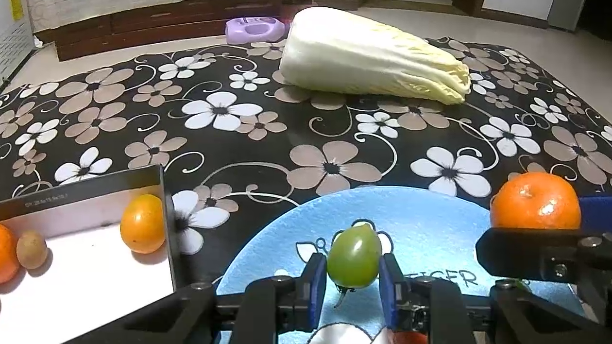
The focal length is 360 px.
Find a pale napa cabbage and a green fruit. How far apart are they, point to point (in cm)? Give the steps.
Pale napa cabbage: pixel (333, 51), depth ≈ 32.7 cm
Green fruit: pixel (355, 253), depth ≈ 15.5 cm
Gap in the image plane ≈ 15.3 cm
Depth gap = 32.7 - 15.5 = 17.2 cm
Distance = √(gap in the image plane² + depth gap²) = √(15.3² + 17.2²) = 23.0 cm
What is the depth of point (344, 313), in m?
0.196
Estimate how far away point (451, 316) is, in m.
0.081
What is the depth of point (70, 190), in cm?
18.3
